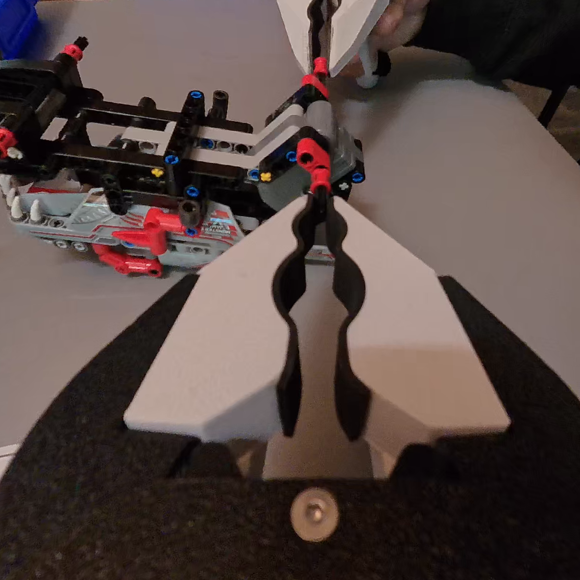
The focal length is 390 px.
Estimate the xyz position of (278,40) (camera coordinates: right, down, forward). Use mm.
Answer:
(-11, -247, 365)

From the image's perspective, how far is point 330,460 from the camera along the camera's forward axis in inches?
6.73

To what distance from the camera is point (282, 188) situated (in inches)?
6.40

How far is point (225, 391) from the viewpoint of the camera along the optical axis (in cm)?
7.3

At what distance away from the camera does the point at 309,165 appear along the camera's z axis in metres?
0.143

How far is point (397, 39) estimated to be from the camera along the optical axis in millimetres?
277

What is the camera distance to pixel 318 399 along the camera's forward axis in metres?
0.184

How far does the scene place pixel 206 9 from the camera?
1.329 ft

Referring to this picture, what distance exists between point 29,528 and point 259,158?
139 millimetres

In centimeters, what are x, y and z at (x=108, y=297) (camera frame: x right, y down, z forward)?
(-9.4, 0.2, 21.7)

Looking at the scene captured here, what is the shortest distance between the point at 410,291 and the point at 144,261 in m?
0.156

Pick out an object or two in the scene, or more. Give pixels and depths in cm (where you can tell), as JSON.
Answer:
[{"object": "thin black rod", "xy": [320, 194]}, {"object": "grey table", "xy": [484, 231], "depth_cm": 23.1}]

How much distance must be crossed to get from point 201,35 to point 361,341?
409 millimetres

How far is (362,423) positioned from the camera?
7.5 centimetres
